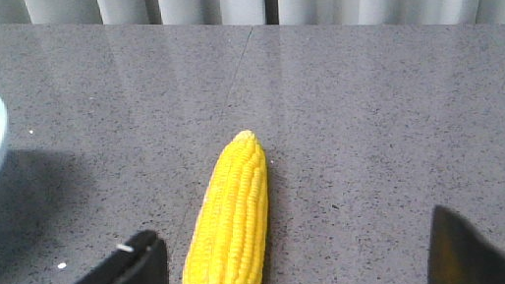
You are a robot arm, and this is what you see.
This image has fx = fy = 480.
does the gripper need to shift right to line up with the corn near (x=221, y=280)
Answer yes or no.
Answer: No.
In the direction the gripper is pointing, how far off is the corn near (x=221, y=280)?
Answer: About 14.7 centimetres.
